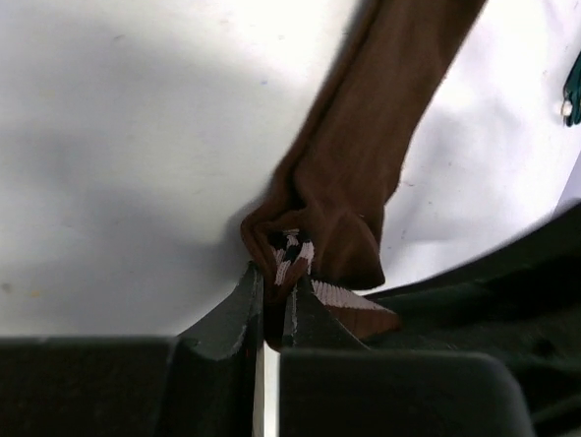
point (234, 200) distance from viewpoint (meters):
0.16
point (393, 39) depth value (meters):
0.18
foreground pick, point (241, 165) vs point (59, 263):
point (59, 263)
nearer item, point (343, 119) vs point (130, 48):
point (130, 48)
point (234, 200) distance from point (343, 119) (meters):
0.06
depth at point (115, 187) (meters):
0.12
